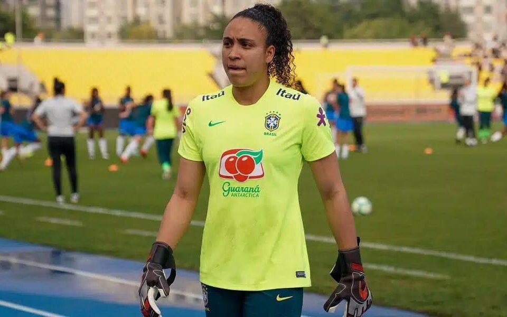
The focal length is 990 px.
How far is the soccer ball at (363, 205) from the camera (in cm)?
1461.7
